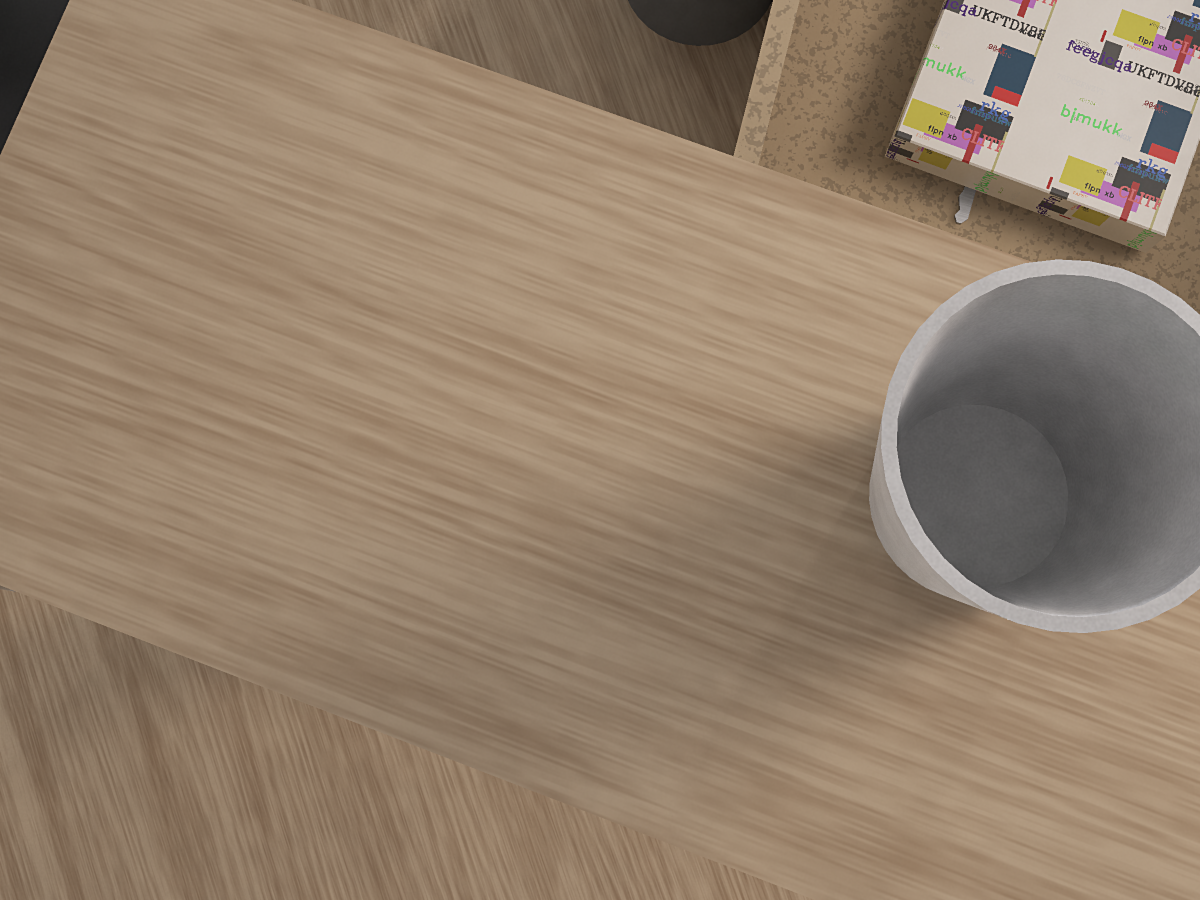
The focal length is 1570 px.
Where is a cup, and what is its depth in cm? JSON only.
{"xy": [1047, 448], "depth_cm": 38.6}
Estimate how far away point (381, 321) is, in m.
0.398
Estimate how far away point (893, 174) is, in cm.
72.1
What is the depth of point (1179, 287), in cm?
71.1
